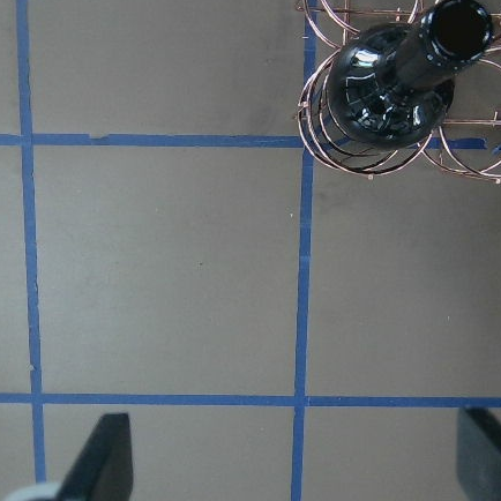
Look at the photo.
Aiming the tool tip at the bottle at (390, 79) without moving forward requires fifty-eight millimetres to the right and one hundred twenty-one millimetres up.
Along the tool axis, the bottle at (390, 79) sits beyond the tool tip by one hundred twenty-one millimetres.
